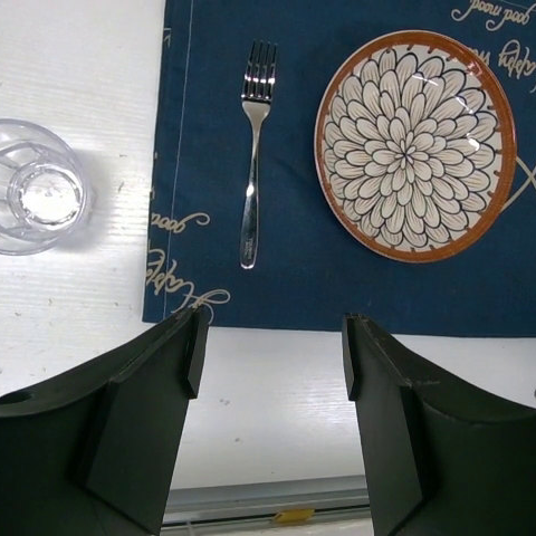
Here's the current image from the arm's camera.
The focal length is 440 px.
Should the operator aim the camera further right or left to frame the brown-rimmed patterned plate at pixel (414, 134) in the middle?
[A] left
[B] right
[B] right
Which edge of the photo, right or left, is the brown-rimmed patterned plate at pixel (414, 134) farther from?
[A] right
[B] left
[B] left
